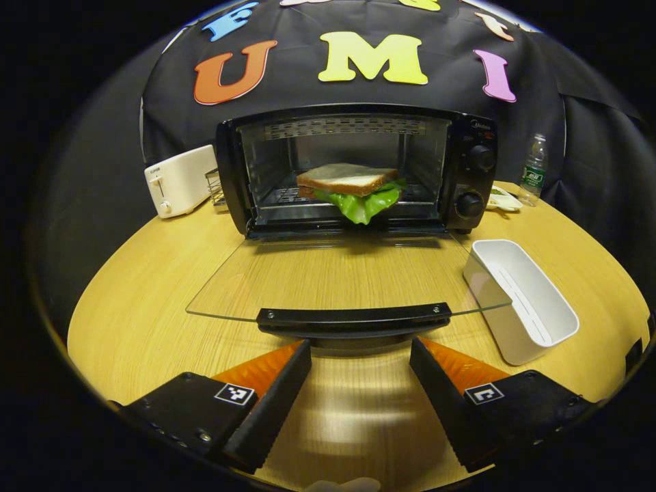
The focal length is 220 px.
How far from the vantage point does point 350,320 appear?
0.447ft

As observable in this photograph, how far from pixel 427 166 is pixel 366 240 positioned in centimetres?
15.6

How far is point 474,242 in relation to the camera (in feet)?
0.662

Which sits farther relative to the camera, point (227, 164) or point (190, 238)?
point (190, 238)

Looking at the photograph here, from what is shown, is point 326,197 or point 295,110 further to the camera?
point 326,197

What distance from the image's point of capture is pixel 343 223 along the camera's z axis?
11.21 inches

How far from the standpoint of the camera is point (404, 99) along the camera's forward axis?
19.19 inches

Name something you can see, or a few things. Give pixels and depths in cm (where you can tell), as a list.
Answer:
- white toaster (180, 180)
- black electric oven (469, 171): 21.0 cm
- small wire rack (215, 190)
- black door handle (354, 318): 13.8 cm
- white rectangular tray (521, 299): 15.8 cm
- sandwich (346, 182): 25.5 cm

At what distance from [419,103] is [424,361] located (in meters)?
0.724

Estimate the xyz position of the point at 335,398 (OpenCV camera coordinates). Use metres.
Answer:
(-0.001, 0.130, 0.127)

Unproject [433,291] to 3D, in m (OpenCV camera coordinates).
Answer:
(0.110, 0.055, 0.205)

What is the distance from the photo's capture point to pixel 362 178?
26.4cm

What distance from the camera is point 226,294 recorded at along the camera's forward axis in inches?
9.20

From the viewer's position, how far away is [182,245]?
338 mm

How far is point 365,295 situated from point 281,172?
0.954ft

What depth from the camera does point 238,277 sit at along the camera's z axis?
0.849ft

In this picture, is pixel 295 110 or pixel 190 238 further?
pixel 190 238
